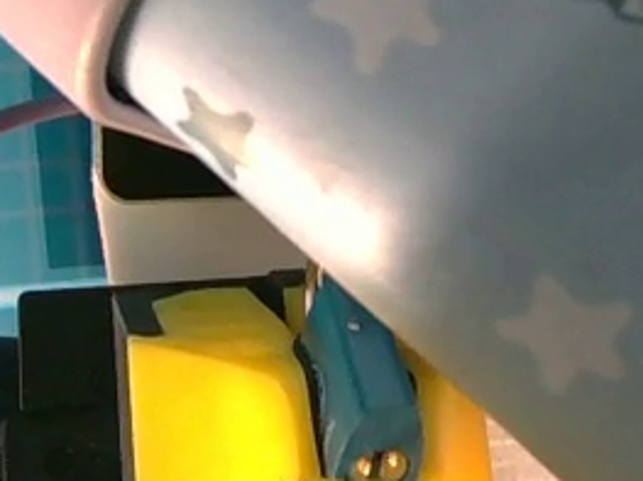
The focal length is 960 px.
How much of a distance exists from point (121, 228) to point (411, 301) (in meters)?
0.148

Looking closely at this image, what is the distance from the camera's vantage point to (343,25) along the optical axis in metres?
0.061

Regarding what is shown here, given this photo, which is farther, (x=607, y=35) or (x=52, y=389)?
(x=52, y=389)

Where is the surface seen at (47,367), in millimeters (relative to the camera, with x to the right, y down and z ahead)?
(-55, 25, 196)

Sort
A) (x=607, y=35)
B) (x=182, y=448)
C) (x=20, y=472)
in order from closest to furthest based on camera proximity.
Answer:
(x=607, y=35)
(x=182, y=448)
(x=20, y=472)

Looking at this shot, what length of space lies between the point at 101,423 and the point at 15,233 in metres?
0.577

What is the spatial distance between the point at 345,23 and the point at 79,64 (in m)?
0.021

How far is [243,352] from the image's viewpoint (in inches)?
5.41

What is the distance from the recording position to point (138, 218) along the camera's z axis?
0.204m

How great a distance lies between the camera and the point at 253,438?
13.3cm

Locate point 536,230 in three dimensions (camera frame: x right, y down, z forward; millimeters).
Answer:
(13, -1, 60)

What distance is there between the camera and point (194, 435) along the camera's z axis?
0.138 meters

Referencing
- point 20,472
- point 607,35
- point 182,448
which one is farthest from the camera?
point 20,472

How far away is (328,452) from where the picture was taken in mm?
126

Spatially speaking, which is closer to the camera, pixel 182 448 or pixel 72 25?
pixel 72 25

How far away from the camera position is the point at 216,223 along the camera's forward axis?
20.8 cm

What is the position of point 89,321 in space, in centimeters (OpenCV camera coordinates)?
(-4.8, 1.6, 19.8)

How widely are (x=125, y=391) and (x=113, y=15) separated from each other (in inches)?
4.00

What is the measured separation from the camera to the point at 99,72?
0.070 metres

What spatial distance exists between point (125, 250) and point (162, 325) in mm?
54

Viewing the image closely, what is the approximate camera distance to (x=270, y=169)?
2.64 inches
